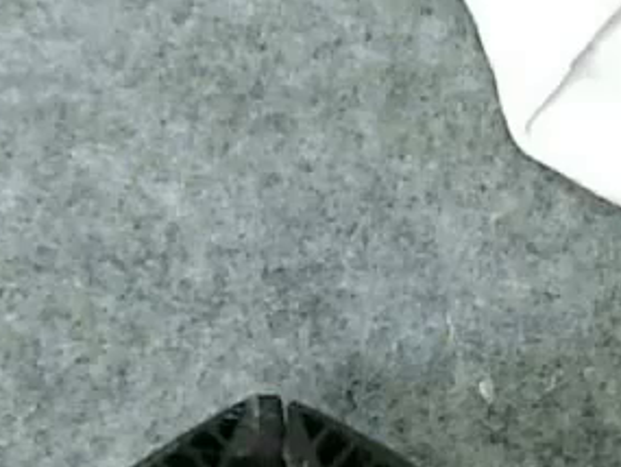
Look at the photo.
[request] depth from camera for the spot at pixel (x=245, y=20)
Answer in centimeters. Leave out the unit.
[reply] 16.0
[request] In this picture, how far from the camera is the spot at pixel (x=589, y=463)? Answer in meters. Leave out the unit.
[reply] 0.143
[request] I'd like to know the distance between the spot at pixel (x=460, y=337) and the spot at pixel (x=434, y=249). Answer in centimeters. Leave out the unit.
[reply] 1.4
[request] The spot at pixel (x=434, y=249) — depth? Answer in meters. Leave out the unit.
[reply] 0.151
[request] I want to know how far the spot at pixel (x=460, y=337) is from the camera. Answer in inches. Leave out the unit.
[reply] 5.9
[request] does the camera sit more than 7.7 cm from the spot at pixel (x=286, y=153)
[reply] Yes
